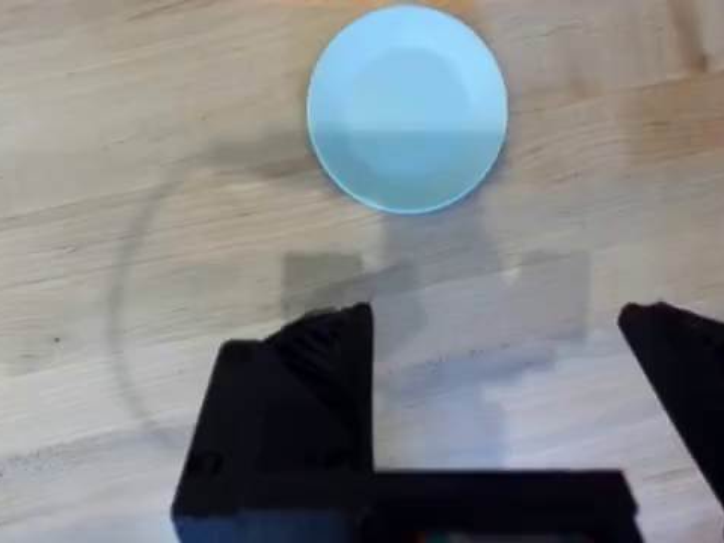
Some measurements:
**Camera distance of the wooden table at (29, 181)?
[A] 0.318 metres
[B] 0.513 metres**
[A] 0.318 metres

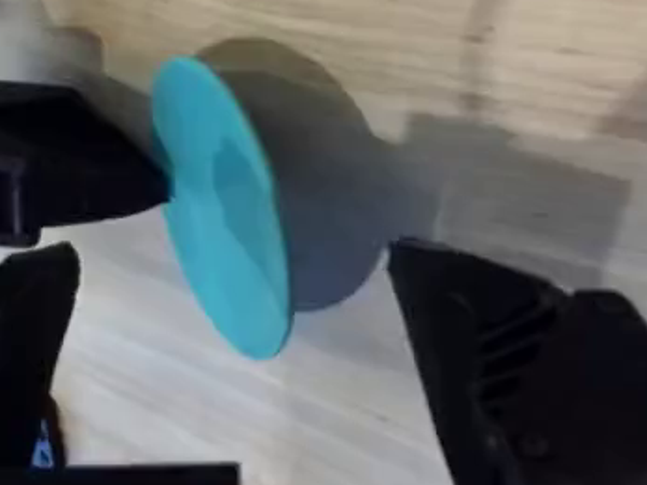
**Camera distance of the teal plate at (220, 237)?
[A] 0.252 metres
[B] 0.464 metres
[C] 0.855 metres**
[A] 0.252 metres

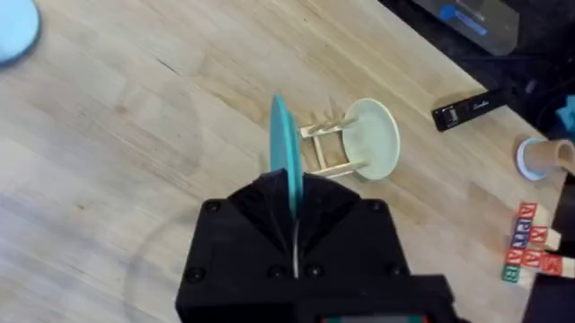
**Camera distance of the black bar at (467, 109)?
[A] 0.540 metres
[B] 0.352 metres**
[A] 0.540 metres

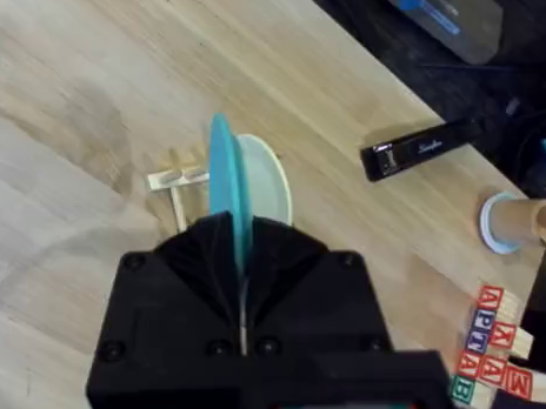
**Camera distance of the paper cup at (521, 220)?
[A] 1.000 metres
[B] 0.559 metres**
[B] 0.559 metres

